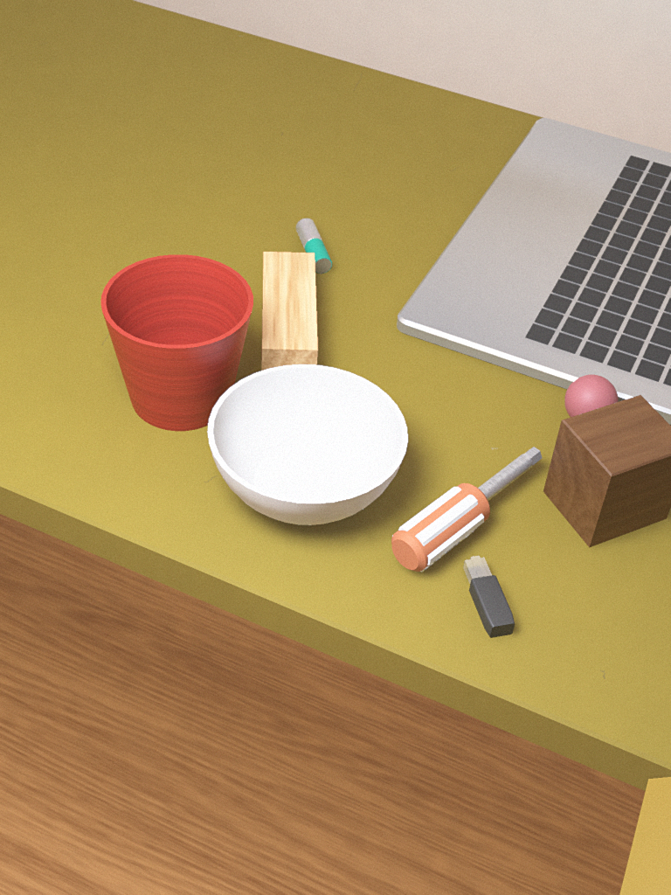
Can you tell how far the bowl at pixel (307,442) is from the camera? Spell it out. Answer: seven hundred sixty millimetres
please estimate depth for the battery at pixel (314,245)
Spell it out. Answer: eight hundred ninety-three millimetres
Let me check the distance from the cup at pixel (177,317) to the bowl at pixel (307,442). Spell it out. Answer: one hundred eighteen millimetres
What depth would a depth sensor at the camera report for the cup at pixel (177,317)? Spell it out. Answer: seven hundred ninety millimetres
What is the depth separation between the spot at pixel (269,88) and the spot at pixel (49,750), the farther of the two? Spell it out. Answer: three hundred seventy-two millimetres
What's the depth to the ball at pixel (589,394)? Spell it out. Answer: seven hundred seventy-two millimetres
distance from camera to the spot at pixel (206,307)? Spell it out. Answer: seven hundred eighty-three millimetres
